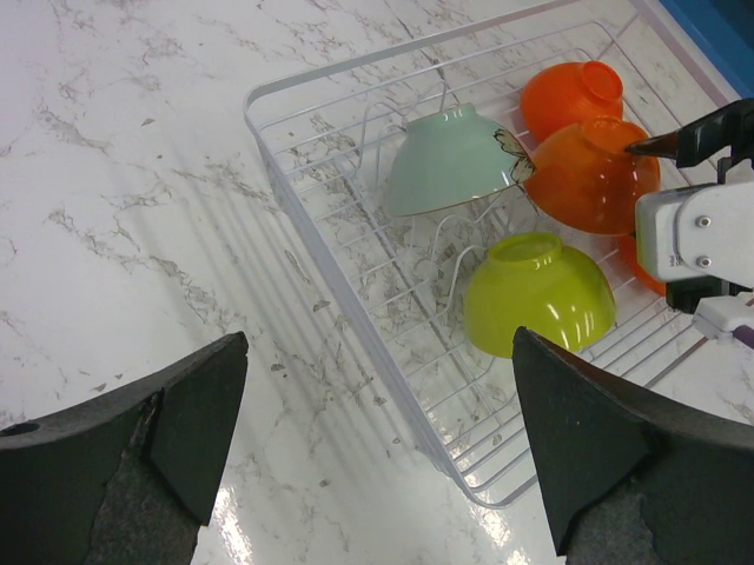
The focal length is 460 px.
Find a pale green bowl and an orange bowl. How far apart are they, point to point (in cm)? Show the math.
Pale green bowl: at (456, 158), depth: about 32.3 cm
Orange bowl: at (571, 93), depth: about 44.1 cm
Gap across the image: about 16.2 cm
Depth gap = 44.1 - 32.3 = 11.8 cm
Total distance = sqrt(gap across the image^2 + depth gap^2) = sqrt(16.2^2 + 11.8^2) = 20.0 cm
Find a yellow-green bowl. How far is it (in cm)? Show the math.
Location: (535, 283)
Opposite edges: (465, 300), (608, 285)
Apparent size = sqrt((608 - 465)^2 + (300 - 285)^2) = 144 px
True size: about 10.1 cm
Distance = focal length * true size / apparent size = 460 * 10.1 / 144 = 32.3 cm
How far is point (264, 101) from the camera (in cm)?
44.4
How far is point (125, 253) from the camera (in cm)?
36.8
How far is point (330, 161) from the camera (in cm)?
43.8
